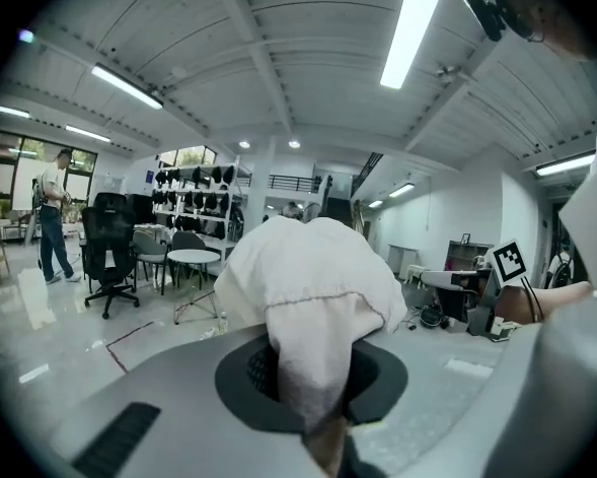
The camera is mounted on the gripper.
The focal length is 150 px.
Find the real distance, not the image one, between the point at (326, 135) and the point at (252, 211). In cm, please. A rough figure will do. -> roughly 181 cm
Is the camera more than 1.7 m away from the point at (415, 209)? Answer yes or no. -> Yes.
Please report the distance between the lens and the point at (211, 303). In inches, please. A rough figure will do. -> Roughly 65 in.
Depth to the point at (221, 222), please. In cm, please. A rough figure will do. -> About 213 cm.
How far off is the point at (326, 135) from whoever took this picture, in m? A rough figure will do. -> Approximately 2.27 m.
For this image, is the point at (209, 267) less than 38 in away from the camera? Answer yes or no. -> No.
